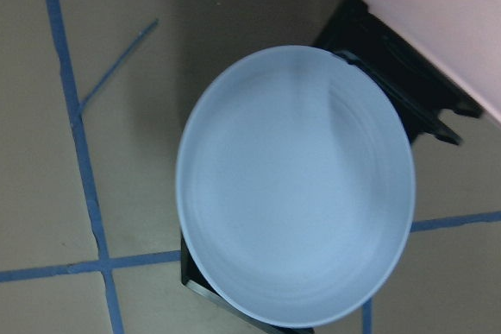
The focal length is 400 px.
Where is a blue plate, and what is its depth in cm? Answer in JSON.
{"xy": [295, 180], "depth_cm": 32.6}
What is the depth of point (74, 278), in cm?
36.4
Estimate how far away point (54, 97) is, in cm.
31.8
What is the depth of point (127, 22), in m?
0.31
